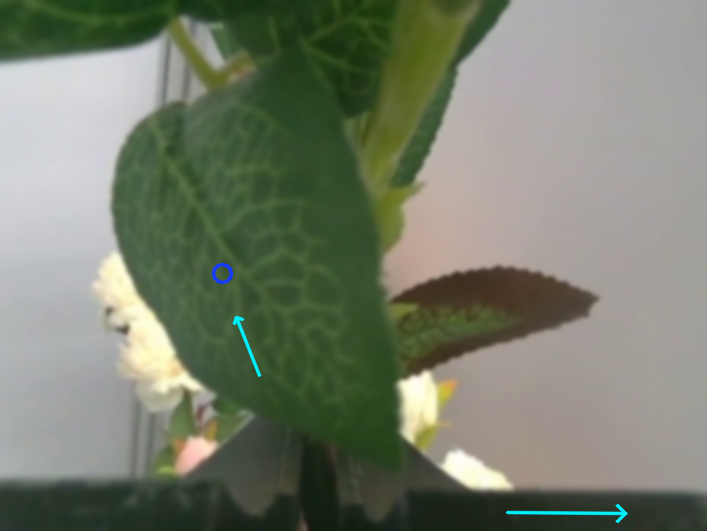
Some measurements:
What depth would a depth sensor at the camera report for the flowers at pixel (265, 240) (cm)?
From the lens, the flowers at pixel (265, 240) are about 7.0 centimetres away.
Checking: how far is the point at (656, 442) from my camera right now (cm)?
From where the picture was taken, the point at (656, 442) is about 38.4 centimetres away.
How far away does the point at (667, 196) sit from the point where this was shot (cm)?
In this image, the depth of the point at (667, 196) is roughly 37.7 centimetres.
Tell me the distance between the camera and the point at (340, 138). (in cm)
The distance between the lens and the point at (340, 138) is 6.8 centimetres.
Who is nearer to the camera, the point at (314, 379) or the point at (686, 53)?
Measured from the camera, the closer of the point at (314, 379) and the point at (686, 53) is the point at (314, 379).
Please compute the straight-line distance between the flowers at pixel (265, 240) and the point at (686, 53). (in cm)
Measured in 3D, the distance from the flowers at pixel (265, 240) to the point at (686, 53) is 38.3 centimetres.
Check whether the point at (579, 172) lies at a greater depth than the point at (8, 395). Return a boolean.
False
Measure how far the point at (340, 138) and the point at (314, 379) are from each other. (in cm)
The distance of the point at (340, 138) from the point at (314, 379) is about 2.9 centimetres.
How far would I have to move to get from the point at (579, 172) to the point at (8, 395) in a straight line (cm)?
The point at (579, 172) and the point at (8, 395) sit about 58.7 centimetres from each other.
